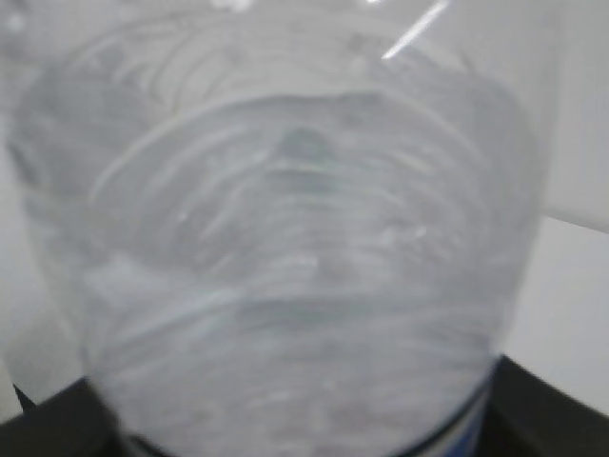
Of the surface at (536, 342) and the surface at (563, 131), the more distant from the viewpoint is the surface at (563, 131).
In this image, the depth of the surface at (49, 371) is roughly 29.3 cm.
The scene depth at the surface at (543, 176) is 45.2 cm.
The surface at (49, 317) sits 32.4 cm from the camera.
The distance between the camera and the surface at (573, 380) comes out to 32.7 cm.
